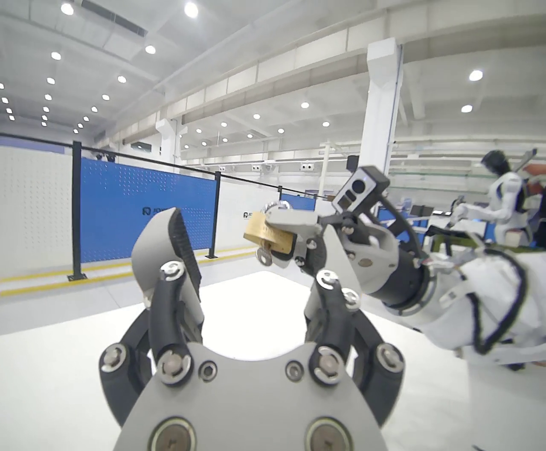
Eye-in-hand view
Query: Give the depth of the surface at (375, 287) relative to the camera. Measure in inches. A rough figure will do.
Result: around 8 inches
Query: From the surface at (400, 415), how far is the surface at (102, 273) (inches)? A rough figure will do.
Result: around 91 inches
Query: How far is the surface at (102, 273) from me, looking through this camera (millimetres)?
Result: around 1847 millimetres
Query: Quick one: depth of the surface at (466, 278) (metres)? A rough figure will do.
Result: around 0.17 metres
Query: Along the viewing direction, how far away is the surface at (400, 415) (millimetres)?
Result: around 255 millimetres
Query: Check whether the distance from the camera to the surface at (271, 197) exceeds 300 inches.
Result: no
